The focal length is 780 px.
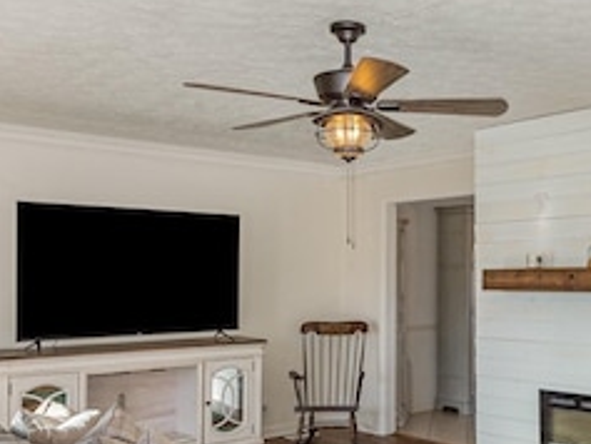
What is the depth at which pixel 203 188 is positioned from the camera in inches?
273

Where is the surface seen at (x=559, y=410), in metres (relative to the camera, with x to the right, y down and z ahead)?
(1.73, 1.24, 4.81)

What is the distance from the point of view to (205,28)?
11.8 feet

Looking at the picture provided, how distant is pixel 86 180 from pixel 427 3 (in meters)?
3.95

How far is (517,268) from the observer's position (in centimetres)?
509

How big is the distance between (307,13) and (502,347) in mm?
2939

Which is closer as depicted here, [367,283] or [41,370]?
[41,370]

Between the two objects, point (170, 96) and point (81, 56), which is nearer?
point (81, 56)

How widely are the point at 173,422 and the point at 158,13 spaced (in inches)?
153

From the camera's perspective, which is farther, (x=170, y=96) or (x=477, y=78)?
(x=170, y=96)

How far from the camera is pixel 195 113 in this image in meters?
5.40

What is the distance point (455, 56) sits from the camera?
147 inches

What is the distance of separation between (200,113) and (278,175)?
78.4 inches

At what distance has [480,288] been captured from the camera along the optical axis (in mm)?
5358

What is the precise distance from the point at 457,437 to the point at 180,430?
2349mm

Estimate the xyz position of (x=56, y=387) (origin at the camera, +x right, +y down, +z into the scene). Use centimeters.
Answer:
(-155, 114, 568)

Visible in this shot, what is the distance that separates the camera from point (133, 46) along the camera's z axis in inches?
156

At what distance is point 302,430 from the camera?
22.4 ft

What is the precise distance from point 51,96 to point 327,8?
243 centimetres

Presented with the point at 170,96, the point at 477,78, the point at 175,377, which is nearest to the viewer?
the point at 477,78

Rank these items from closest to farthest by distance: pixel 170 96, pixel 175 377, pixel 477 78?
pixel 477 78
pixel 170 96
pixel 175 377

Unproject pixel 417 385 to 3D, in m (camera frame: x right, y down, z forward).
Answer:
(1.31, 1.75, 8.14)

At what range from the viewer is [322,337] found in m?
7.13
